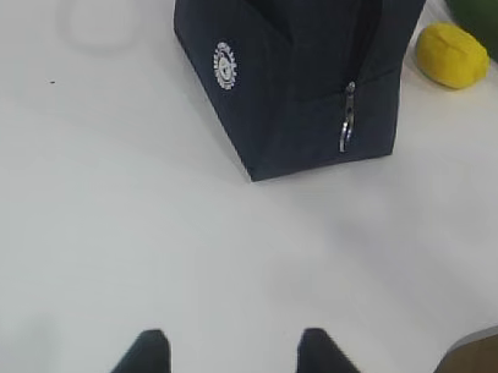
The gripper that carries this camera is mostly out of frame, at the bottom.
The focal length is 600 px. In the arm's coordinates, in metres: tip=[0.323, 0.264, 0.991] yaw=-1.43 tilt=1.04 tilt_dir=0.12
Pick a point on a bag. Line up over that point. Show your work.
Bag: at (301, 43)
Spot straight below the gripper: below the picture
Gap right in the picture ≈ 0.050 m
Gap up in the picture ≈ 0.268 m
Picture right, in the arm's axes = (cos(yaw), sin(yaw)) = (cos(-1.43), sin(-1.43)) = (0.140, -0.990)
Picture up, in the arm's axes = (-sin(yaw), cos(yaw)) = (0.990, 0.140)
Move = gap right * picture right + gap up * picture up = 0.050 * (0.140, -0.990) + 0.268 * (0.990, 0.140) = (0.272, -0.012) m
Target = tip + move = (0.323, 0.264) + (0.272, -0.012) = (0.595, 0.252) m
Distance to move = sqrt(0.272^2 + (-0.012)^2) = 0.272 m
Lined up before the move (within 0.02 m)? 0.272 >= 0.02, so no
